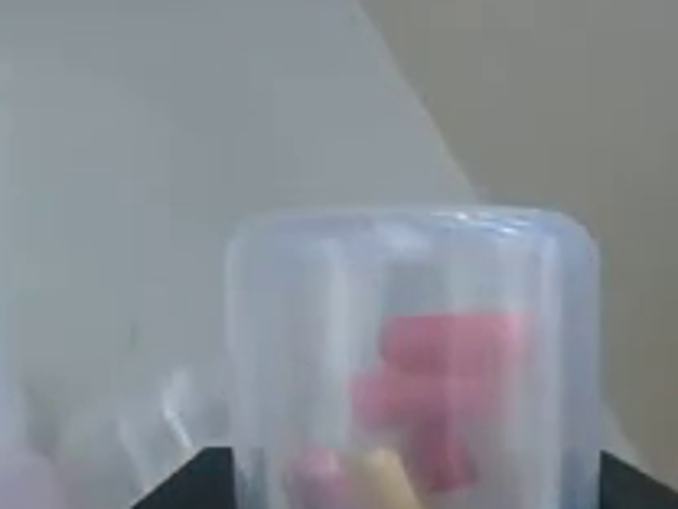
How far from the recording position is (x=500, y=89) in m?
0.164

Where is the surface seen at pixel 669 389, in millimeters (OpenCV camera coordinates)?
(48, 20, 153)

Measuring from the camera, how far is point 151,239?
0.162m

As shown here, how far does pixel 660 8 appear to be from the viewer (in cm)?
13.1

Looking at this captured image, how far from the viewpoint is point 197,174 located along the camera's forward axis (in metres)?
0.168

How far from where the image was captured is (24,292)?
0.154 meters

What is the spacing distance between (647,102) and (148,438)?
0.082 m

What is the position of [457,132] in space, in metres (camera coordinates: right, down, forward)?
(0.019, -0.020, 0.176)

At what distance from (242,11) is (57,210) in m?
0.048

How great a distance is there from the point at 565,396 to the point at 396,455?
0.019m

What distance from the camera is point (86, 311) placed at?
0.155 metres

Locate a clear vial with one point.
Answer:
[405, 451]

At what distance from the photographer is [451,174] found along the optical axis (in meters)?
0.178

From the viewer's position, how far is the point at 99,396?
15.0 centimetres
